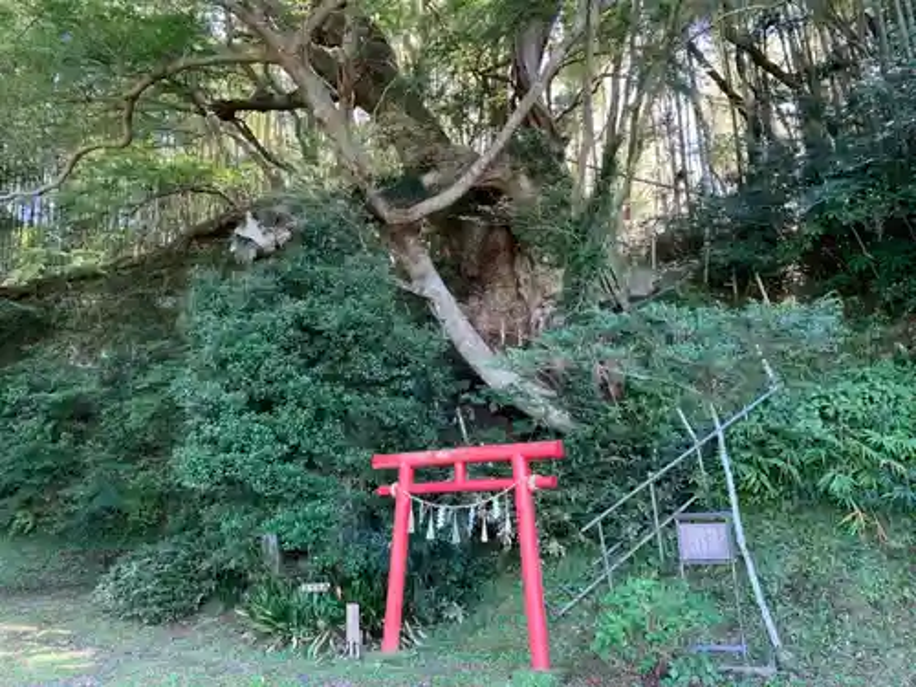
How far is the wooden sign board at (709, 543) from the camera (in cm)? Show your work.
Endpoints: (677, 543), (732, 544)
True size ≈ 35.0 cm
Size in pixels = √((732 − 677)² + (544 − 543)²) = 55 px
Focal length ≈ 690 px
Depth = focal length × true size ÷ size in pixels = 690 × 35.0 ÷ 55 = 439.1 cm
